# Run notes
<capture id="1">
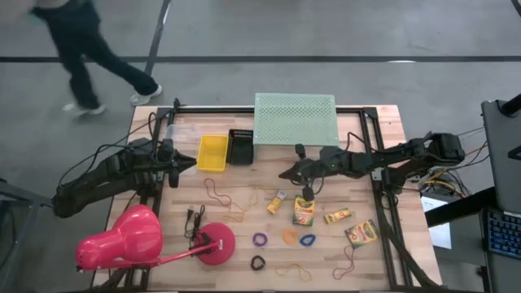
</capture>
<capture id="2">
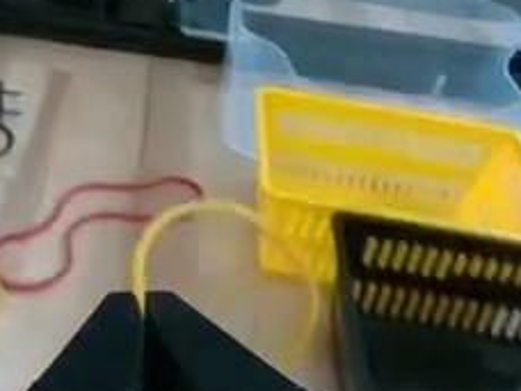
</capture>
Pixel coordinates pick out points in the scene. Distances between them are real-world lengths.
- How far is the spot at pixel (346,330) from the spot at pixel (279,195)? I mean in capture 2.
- 84 millimetres.
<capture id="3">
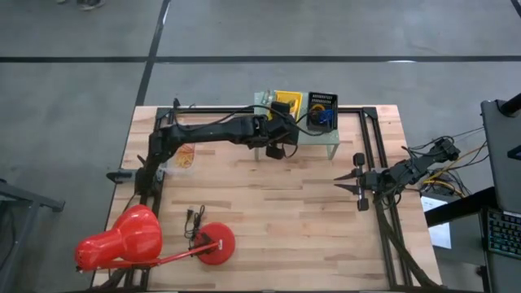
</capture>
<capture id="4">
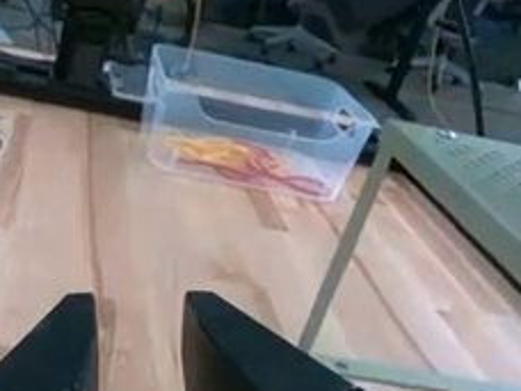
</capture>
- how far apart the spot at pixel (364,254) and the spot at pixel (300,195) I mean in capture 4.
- 101 millimetres.
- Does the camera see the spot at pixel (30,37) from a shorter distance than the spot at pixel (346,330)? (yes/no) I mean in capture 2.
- No.
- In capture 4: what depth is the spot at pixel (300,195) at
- 711 millimetres.
